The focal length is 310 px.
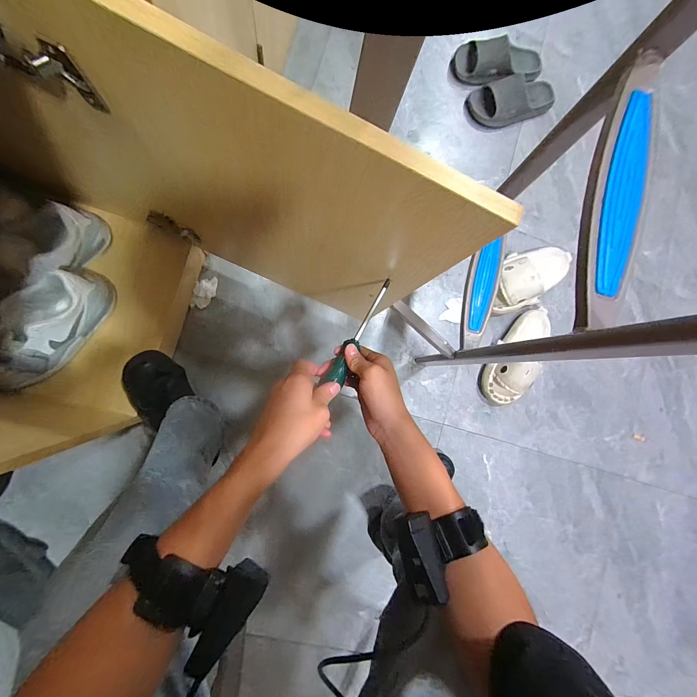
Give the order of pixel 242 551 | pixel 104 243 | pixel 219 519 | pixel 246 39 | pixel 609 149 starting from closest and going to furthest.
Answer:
pixel 219 519 < pixel 609 149 < pixel 246 39 < pixel 104 243 < pixel 242 551

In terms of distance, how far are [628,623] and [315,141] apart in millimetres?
1354

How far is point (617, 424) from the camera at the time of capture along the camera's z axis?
89.3cm

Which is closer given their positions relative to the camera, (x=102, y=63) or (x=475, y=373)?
(x=102, y=63)

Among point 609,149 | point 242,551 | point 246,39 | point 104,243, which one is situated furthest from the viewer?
point 242,551

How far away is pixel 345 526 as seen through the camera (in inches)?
30.12

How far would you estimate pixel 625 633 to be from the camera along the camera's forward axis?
0.850 meters

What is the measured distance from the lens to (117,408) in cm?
61.4

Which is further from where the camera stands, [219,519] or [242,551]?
[242,551]

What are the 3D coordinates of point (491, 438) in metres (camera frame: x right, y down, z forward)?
(0.389, 0.245, 0.830)

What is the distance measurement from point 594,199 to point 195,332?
741mm

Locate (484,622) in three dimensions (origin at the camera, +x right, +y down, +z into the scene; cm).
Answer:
(11.5, 23.2, 26.0)

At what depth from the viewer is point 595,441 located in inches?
34.26

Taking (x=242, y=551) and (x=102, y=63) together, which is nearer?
(x=102, y=63)

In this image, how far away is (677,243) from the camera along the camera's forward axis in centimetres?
95.6

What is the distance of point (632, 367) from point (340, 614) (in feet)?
3.466

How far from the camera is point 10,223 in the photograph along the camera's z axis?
49.1 cm

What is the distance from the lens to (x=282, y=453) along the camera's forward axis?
0.284 metres

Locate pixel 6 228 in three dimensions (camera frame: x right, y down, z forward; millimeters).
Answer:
(-544, -192, 488)

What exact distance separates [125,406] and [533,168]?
0.855m

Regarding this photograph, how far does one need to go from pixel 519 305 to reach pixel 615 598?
2.754 ft

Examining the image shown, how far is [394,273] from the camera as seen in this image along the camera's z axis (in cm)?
39.8

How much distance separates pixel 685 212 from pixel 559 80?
22.55 inches
